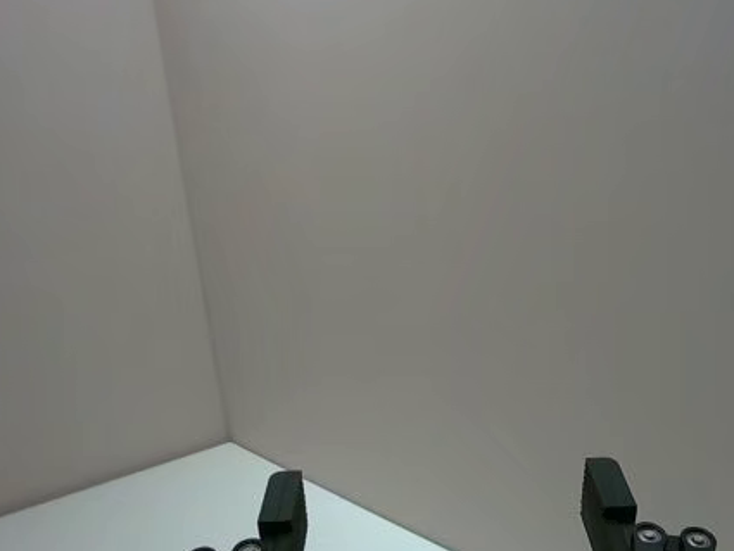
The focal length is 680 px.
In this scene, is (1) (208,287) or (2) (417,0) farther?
(1) (208,287)

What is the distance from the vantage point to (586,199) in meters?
0.394

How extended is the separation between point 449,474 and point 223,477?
0.981 ft

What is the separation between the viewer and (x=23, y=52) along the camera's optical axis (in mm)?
712

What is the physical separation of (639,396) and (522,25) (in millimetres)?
233

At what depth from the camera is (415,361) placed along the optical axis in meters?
0.556

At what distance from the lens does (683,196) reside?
0.343m

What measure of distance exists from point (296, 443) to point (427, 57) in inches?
17.78

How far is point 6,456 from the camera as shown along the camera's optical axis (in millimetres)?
732

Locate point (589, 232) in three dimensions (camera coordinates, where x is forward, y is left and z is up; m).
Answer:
(0.396, -0.133, 0.026)

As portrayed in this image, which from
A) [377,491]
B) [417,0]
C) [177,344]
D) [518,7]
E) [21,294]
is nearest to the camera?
[518,7]

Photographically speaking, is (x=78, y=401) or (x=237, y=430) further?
(x=237, y=430)

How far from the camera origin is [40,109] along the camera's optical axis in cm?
72.3

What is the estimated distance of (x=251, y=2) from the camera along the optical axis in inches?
25.24

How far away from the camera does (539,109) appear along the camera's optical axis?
40.9cm

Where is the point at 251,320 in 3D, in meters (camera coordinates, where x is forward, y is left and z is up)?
(0.782, 0.129, -0.051)

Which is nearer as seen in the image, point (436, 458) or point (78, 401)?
point (436, 458)

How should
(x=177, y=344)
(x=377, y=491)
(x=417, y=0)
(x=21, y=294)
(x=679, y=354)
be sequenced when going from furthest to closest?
1. (x=177, y=344)
2. (x=21, y=294)
3. (x=377, y=491)
4. (x=417, y=0)
5. (x=679, y=354)

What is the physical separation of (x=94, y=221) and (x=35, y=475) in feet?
0.912

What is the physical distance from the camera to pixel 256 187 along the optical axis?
70.4 cm

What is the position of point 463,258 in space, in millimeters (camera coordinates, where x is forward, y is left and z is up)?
(487, -70, 12)

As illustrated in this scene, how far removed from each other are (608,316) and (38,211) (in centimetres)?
59.2

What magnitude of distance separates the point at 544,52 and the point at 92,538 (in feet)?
1.947
